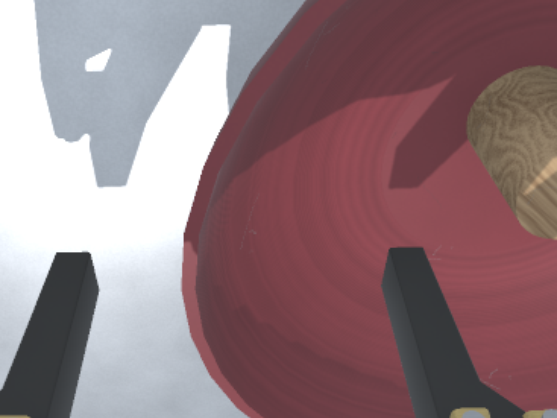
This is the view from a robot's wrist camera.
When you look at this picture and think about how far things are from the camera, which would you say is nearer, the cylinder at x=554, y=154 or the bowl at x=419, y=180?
Should be the cylinder.
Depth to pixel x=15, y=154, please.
That's 16 centimeters.
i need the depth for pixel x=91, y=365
Around 22 centimeters.
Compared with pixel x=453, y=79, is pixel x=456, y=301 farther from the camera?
yes
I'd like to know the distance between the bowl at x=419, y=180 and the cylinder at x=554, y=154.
Estimated: 5 centimeters.
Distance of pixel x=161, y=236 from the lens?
Approximately 18 centimeters.
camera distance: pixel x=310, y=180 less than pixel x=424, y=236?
yes
